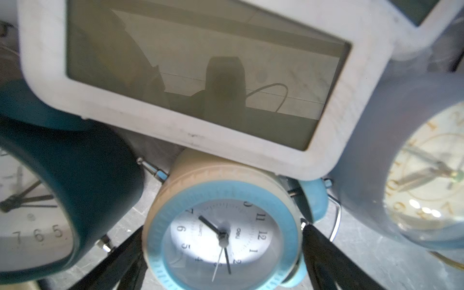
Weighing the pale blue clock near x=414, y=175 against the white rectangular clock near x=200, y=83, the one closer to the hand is the white rectangular clock.
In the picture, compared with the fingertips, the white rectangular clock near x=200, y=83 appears higher.
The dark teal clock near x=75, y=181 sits 83mm from the gripper's fingertips.
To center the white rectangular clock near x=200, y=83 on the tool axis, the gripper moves 12mm left and 78mm up.
